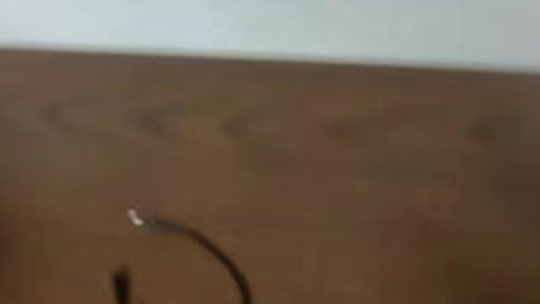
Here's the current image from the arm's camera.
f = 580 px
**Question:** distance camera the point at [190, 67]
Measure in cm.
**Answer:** 65.9cm.

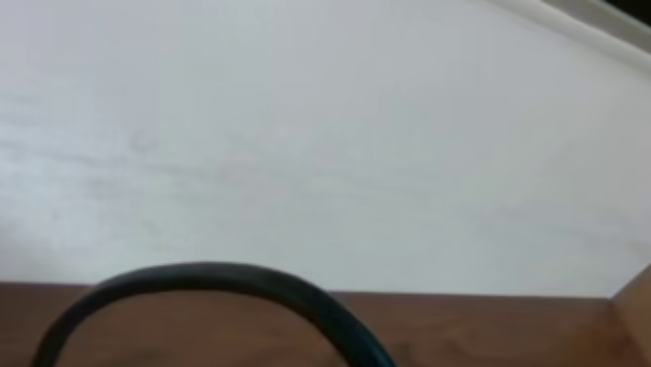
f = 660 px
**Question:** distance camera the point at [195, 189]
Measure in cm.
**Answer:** 53.9cm.

